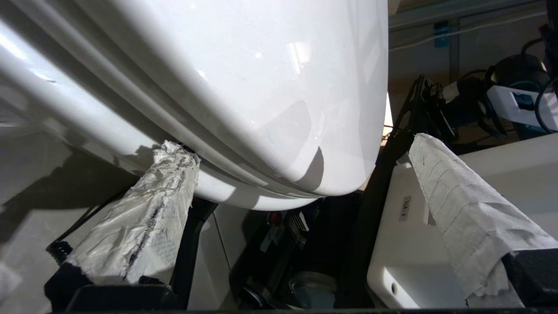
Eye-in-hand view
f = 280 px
the depth at the point at (40, 256), in m?
0.41
Is the distance from the camera to the point at (82, 200) smaller than the distance from the camera to the point at (427, 225)?
No.
How long would a straight line from the point at (427, 225) to the point at (31, 249) be, in m?
0.53
Which one is farther, camera-wise: the point at (516, 85) or the point at (32, 211)?
point at (516, 85)
Camera distance of the point at (31, 249), in m?
0.40
Work out how far the point at (40, 256) is from the point at (82, 200). I need it in m.
0.09
I need to know if the point at (73, 153) is closer than 0.2 m to the camera.
No.
